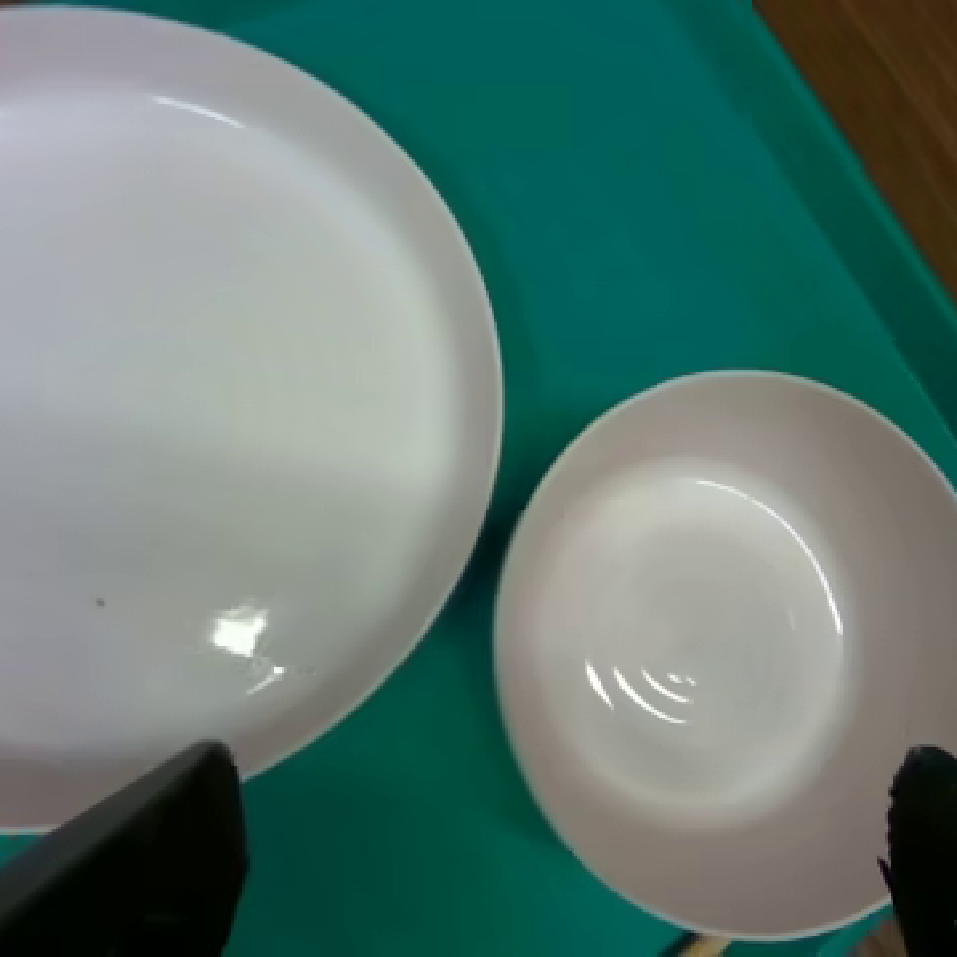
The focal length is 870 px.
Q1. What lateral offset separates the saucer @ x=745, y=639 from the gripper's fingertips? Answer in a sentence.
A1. The lateral move that lines the hand up with the saucer @ x=745, y=639 is 4.8 cm to the right.

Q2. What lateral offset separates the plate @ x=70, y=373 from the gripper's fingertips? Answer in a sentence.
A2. The lateral move that lines the hand up with the plate @ x=70, y=373 is 12.0 cm to the left.

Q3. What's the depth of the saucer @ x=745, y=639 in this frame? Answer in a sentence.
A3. The estimated depth of the saucer @ x=745, y=639 from the camera is 23.1 cm.

